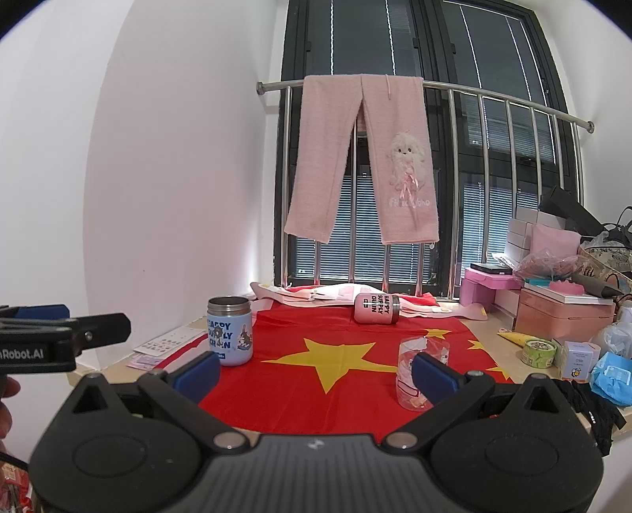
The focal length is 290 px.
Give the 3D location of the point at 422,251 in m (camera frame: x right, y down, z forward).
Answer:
(0.395, -0.122, 1.084)

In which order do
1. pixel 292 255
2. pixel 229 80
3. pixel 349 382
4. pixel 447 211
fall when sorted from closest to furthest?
pixel 349 382
pixel 229 80
pixel 447 211
pixel 292 255

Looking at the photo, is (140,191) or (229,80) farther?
(229,80)

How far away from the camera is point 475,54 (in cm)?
97.9

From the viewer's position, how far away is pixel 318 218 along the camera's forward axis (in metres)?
1.015

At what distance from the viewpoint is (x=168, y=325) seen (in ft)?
2.115

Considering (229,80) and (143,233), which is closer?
(143,233)

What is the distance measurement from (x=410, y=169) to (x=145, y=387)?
1.022 meters

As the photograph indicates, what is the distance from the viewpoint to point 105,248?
0.427 m

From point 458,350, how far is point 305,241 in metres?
0.831

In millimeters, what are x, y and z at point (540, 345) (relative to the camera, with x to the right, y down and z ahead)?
(487, 140, 502)

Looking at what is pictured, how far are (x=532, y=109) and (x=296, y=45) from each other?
3.787 feet

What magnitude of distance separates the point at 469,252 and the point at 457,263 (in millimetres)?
80

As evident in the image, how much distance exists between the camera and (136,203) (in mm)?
499

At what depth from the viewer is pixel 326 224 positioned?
1.017m

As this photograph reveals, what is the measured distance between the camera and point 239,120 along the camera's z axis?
3.022 ft

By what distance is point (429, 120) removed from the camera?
1.047 metres

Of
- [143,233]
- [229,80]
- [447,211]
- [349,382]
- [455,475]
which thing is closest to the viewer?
[455,475]

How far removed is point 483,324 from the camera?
0.790 m

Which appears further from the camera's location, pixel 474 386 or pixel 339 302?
pixel 339 302

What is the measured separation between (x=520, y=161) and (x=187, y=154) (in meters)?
1.283

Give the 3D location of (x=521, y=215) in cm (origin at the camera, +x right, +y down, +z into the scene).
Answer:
(78.8, -26.4, 93.0)

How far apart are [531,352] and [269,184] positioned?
1153 mm
